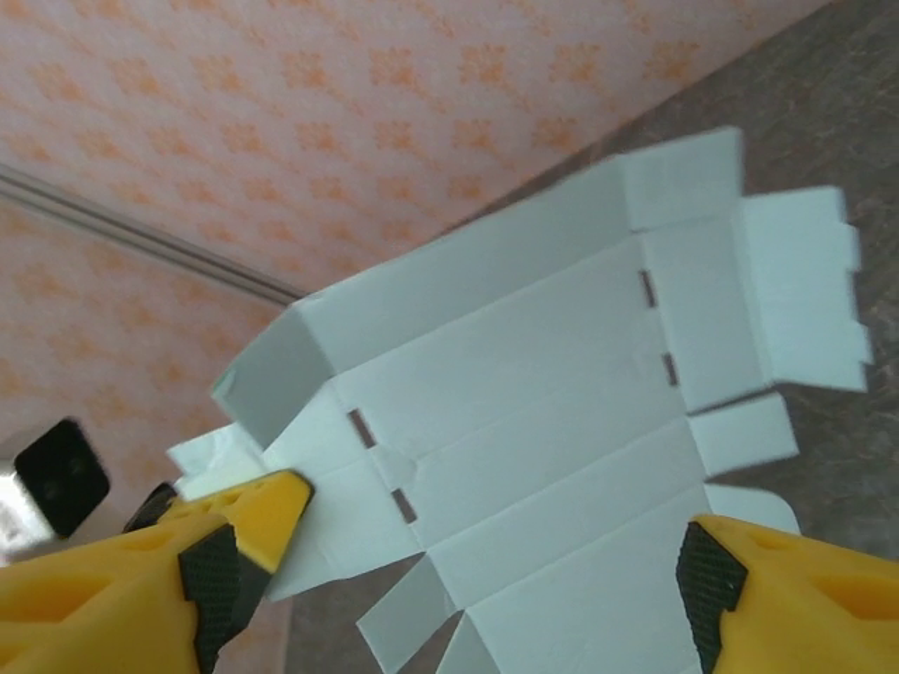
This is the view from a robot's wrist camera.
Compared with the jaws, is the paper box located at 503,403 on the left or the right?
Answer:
right
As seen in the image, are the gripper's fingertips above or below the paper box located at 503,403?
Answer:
below
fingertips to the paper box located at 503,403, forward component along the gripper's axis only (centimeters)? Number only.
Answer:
13.9
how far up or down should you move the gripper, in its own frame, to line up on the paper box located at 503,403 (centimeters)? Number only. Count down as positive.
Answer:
6.4
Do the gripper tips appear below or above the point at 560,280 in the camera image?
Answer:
below
